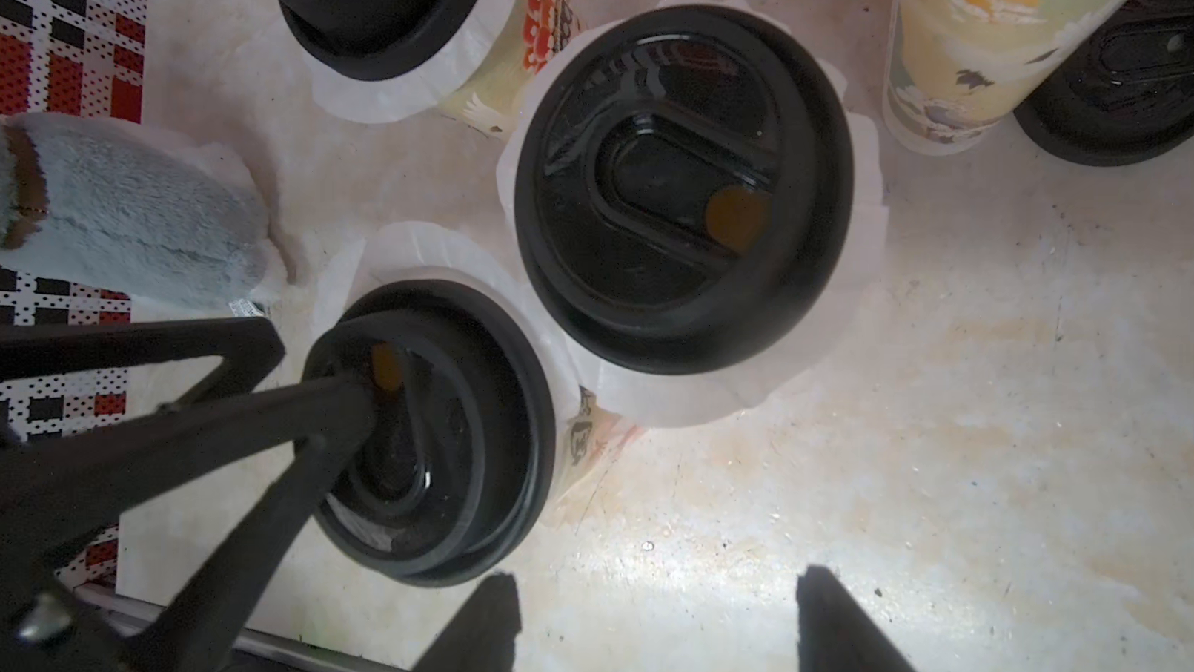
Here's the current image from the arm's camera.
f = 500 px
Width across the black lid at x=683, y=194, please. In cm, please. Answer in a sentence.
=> The width across the black lid at x=683, y=194 works out to 8.4 cm.
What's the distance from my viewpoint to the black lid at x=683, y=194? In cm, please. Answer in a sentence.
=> The distance from the camera to the black lid at x=683, y=194 is 12.0 cm.
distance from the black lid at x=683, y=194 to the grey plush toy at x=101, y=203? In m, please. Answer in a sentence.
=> distance from the black lid at x=683, y=194 to the grey plush toy at x=101, y=203 is roughly 0.438 m
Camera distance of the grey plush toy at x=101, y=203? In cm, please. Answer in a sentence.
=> From the viewpoint of this photo, the grey plush toy at x=101, y=203 is 33.4 cm away.
